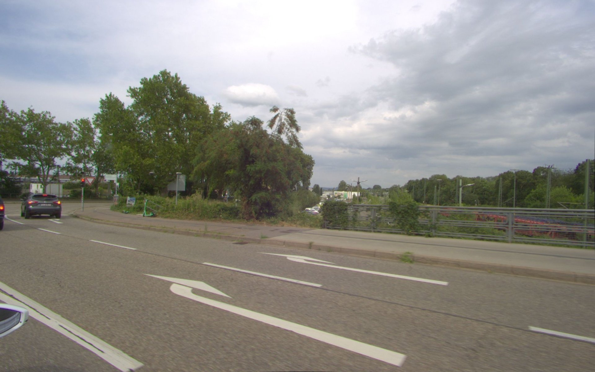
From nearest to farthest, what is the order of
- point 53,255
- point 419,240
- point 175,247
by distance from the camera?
1. point 53,255
2. point 175,247
3. point 419,240

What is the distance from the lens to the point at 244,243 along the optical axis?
34.5ft

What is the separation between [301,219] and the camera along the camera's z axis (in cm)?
1498

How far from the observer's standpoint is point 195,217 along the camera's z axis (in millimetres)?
18481

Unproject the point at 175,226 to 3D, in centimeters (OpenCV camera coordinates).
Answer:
(-537, 145, 1333)

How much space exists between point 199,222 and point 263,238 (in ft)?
24.4

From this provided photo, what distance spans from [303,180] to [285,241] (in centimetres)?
707

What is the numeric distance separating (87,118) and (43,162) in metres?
15.4

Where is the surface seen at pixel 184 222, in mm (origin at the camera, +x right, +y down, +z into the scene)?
(-6026, 1580, 16213)

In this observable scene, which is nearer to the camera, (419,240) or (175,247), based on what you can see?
(175,247)

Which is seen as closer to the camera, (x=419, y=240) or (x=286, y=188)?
(x=419, y=240)

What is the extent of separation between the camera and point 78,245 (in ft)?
29.8

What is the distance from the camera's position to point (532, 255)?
7.57 m

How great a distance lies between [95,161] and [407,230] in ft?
249

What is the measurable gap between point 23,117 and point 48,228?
52.2 metres

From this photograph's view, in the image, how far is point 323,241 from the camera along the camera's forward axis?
9.60 metres

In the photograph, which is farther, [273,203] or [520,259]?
[273,203]

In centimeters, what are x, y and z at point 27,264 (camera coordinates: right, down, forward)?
(-582, 151, 653)

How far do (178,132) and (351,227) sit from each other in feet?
141

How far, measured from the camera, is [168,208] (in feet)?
69.7

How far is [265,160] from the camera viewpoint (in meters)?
14.0

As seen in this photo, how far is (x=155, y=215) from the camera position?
20.4 meters

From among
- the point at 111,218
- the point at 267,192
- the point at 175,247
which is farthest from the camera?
the point at 111,218
